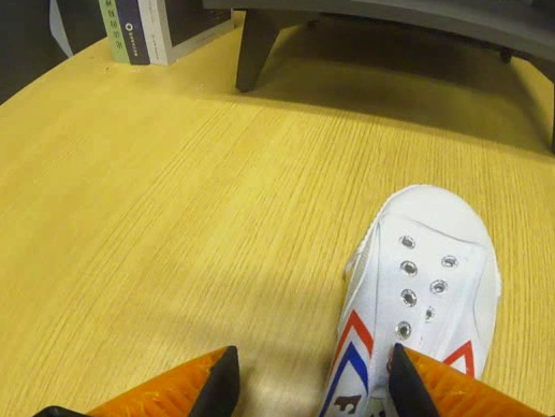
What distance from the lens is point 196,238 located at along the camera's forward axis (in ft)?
0.76

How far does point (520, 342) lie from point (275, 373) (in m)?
0.15

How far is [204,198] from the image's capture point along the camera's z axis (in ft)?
0.83

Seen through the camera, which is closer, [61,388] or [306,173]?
[61,388]

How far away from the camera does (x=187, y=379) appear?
11.8 centimetres

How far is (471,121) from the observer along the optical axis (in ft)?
0.94

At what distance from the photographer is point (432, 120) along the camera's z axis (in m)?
0.29

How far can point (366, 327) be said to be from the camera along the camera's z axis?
142 millimetres

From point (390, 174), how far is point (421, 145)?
0.05m

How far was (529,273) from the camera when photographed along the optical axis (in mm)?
187

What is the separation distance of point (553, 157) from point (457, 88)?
13.6 centimetres

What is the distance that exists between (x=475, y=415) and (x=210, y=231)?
19.6cm

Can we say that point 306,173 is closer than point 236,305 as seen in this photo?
No

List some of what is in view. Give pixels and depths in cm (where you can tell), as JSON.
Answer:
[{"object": "white canvas shoe", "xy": [398, 343]}, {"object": "light wooden table", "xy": [113, 225], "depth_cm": 24.6}]

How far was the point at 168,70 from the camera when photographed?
0.39 metres

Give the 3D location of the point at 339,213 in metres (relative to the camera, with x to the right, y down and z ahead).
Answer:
(0.042, 0.004, 0.233)

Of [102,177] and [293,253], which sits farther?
[102,177]

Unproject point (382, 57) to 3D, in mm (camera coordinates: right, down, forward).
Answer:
(120, -210, 374)
